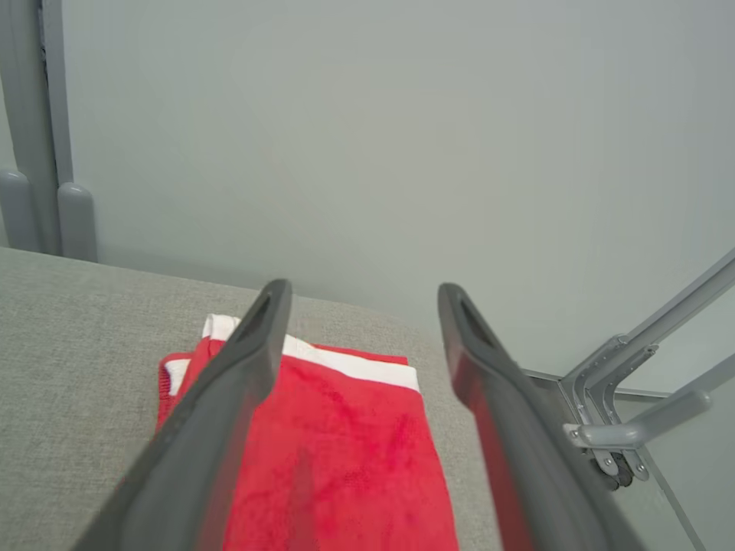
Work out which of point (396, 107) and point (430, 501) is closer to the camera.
The closer one is point (430, 501).
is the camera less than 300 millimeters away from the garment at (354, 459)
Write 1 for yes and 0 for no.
1
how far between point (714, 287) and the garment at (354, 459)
Around 796 millimeters, point to point.
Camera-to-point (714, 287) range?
Its depth is about 658 millimeters.
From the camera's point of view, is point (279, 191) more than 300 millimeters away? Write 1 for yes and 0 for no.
1
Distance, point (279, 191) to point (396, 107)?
About 180 millimeters apart.
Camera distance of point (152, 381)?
The camera is 206 millimeters from point (152, 381).
